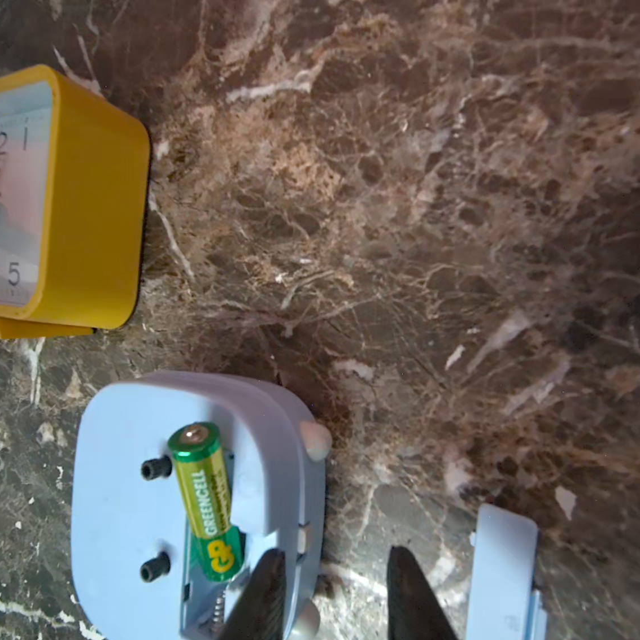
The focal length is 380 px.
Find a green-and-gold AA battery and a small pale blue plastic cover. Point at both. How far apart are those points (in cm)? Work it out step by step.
Green-and-gold AA battery: pixel (196, 448), depth ≈ 10.3 cm
Small pale blue plastic cover: pixel (508, 619), depth ≈ 11.2 cm
Difference across the image ≈ 10.2 cm
Depth difference = 11.2 − 10.3 = 0.9 cm
Total distance = √(difference across the image² + depth difference²) = √(10.2² + 0.9²) = 10.2 cm
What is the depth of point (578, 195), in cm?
11.1
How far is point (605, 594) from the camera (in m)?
0.11
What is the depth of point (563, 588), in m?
0.11
